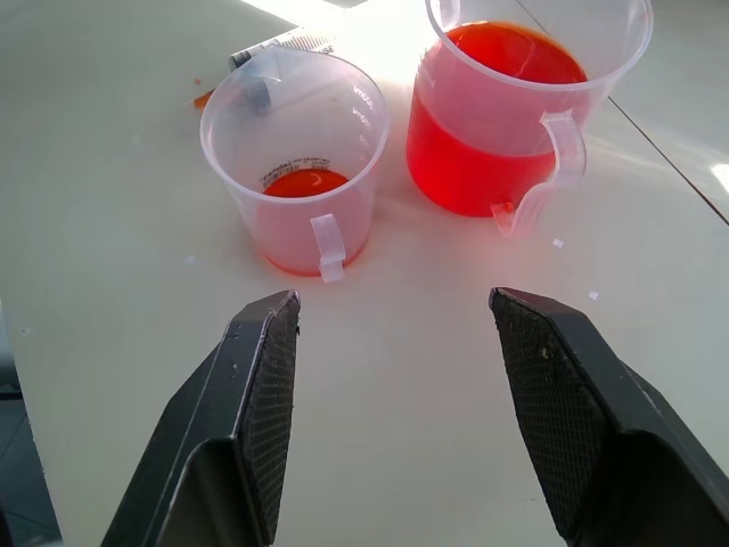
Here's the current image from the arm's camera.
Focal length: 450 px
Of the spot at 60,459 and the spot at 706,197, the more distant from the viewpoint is the spot at 706,197.
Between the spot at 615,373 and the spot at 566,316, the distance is 1.3 centimetres.
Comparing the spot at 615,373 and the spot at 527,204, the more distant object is the spot at 527,204.
